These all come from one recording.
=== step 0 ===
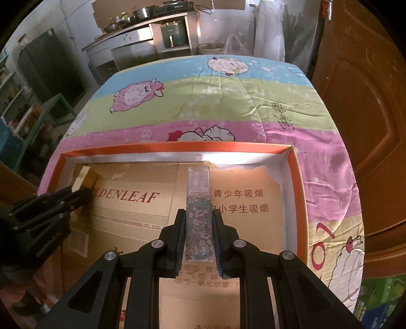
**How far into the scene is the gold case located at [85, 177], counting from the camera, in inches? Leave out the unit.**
6.0

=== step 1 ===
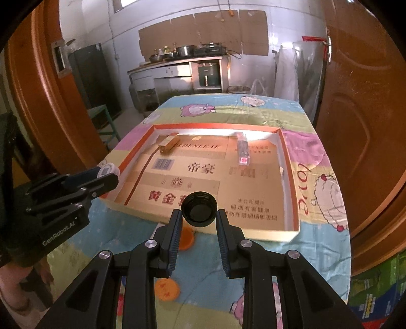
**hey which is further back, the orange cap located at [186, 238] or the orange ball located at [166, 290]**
orange cap

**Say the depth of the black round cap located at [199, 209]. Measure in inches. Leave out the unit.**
5.0

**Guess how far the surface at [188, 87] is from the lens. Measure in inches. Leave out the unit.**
67.2

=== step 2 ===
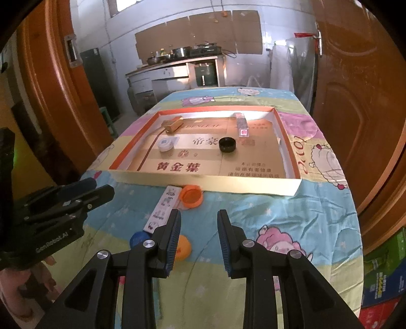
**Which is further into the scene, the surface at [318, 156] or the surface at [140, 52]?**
surface at [140, 52]

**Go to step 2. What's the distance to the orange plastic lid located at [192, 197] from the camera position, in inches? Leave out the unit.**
8.1

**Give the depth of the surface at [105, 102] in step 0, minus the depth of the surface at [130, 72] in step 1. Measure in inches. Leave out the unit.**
-50.3

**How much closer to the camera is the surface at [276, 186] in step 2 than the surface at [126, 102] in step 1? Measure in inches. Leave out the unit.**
89.2

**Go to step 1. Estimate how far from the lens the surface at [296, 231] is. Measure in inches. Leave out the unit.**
5.7

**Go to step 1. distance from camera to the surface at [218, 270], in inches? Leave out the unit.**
6.3

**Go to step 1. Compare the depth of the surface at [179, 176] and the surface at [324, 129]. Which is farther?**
surface at [324, 129]

